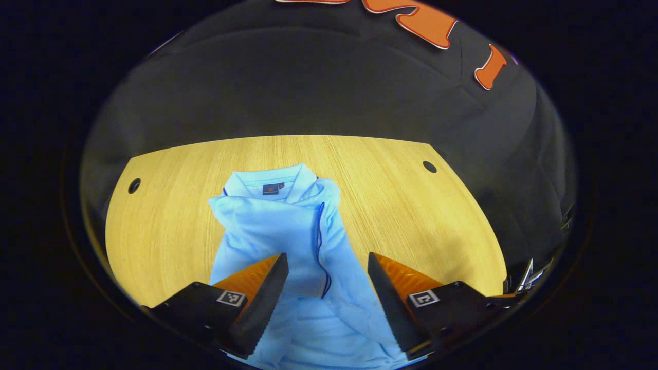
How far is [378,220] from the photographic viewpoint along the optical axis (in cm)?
27.2

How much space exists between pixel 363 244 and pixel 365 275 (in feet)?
0.19

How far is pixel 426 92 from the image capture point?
0.30 m

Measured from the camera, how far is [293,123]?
35.4cm

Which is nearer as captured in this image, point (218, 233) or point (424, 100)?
point (218, 233)

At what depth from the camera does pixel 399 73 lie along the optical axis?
250 mm

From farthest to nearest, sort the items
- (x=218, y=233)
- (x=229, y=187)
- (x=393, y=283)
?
(x=229, y=187)
(x=218, y=233)
(x=393, y=283)

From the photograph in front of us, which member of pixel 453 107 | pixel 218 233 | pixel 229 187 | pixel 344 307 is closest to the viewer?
pixel 344 307

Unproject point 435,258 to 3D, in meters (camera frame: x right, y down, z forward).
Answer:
(0.198, 0.147, 0.233)

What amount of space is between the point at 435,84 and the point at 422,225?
39.0cm

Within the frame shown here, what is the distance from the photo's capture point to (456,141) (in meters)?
0.42

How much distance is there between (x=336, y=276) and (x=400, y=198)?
0.22 meters

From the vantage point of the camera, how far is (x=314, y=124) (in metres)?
0.37

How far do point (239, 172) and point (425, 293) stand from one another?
34.7cm

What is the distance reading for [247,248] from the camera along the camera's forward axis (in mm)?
200

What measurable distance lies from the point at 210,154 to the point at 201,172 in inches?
2.56

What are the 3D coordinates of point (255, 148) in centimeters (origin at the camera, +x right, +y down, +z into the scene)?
(-17.6, -10.9, 35.5)

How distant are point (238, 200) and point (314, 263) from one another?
16.9 centimetres

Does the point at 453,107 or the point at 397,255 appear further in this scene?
the point at 453,107

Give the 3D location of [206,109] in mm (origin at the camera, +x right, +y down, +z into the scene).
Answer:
(-263, -194, 241)

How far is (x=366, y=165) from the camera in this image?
0.36 metres

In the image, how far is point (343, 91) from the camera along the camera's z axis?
0.29m
